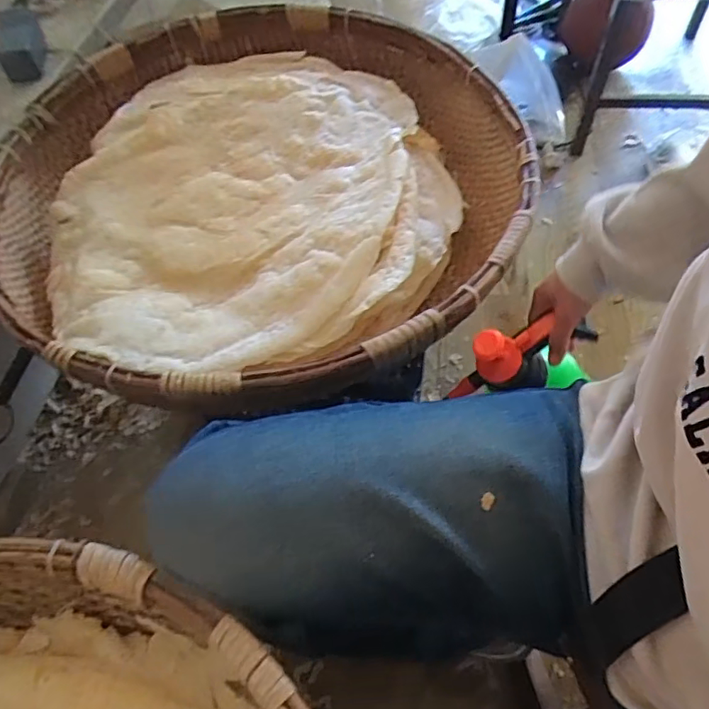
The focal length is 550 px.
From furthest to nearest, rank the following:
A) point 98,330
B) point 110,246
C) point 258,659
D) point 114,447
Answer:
point 114,447 > point 110,246 > point 98,330 > point 258,659

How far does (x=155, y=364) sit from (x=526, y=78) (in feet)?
3.67

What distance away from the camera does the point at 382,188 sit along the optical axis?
678mm

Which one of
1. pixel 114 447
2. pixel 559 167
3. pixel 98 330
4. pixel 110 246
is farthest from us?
pixel 559 167

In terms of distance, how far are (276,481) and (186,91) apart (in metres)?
0.67

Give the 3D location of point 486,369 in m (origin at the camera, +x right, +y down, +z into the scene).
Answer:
(0.144, 0.017, 0.603)

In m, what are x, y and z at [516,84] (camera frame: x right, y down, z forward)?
(0.374, -0.624, 1.274)

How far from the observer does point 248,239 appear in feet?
2.28

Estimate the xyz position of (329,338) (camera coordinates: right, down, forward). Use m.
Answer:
(-0.028, -0.018, 0.608)

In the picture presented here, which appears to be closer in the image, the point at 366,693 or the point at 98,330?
the point at 98,330

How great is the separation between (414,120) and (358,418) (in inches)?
20.51

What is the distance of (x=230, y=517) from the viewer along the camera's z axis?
1.281 feet

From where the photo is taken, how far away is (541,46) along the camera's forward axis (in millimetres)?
1513

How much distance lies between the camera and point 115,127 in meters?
0.80

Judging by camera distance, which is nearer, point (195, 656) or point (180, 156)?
point (195, 656)

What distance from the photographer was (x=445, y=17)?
3.997ft

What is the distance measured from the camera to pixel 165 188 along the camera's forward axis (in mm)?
737

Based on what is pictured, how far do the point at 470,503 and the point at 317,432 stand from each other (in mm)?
129

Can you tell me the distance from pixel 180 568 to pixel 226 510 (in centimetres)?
6.4

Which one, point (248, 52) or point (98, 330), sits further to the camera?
point (248, 52)

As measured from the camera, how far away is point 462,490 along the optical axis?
41.1 cm

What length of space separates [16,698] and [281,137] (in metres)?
0.68

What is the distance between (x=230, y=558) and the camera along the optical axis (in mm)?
392
